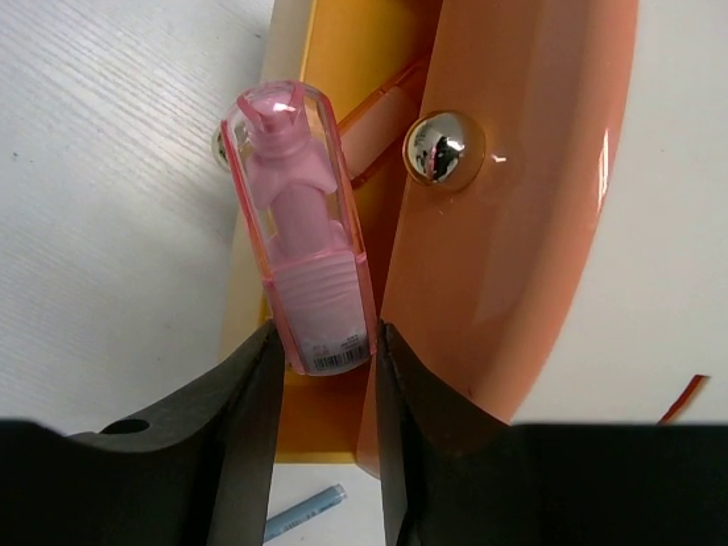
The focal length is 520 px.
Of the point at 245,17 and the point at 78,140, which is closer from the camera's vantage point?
the point at 78,140

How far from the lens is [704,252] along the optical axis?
0.124 metres

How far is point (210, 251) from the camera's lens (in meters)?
0.326

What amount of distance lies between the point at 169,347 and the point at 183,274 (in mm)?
47

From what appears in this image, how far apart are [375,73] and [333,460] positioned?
17.0 centimetres

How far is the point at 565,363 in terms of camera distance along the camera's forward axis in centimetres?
12.1

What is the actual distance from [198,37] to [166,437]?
302 millimetres

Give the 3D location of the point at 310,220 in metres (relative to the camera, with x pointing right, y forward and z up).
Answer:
(-0.013, 0.122, 0.012)

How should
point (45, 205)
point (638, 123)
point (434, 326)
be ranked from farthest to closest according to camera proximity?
point (45, 205), point (434, 326), point (638, 123)

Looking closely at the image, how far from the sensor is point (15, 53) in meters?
0.278

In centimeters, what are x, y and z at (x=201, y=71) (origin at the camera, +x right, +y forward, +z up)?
(-10.0, 31.2, 12.3)

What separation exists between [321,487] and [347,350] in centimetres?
27.0

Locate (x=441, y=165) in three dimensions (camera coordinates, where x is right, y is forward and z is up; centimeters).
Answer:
(2.1, 14.1, 2.9)

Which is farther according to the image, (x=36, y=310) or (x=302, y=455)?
(x=36, y=310)

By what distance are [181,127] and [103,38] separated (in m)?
0.063

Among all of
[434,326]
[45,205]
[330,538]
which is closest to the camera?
[434,326]

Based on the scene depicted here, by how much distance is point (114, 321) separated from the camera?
1.019ft

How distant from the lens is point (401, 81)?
24.0cm

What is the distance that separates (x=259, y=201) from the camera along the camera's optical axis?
12.2 cm

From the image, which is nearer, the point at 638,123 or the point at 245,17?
the point at 638,123

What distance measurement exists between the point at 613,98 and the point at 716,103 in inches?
1.31

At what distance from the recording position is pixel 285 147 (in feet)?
0.378

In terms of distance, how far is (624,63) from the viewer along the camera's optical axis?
0.108 m
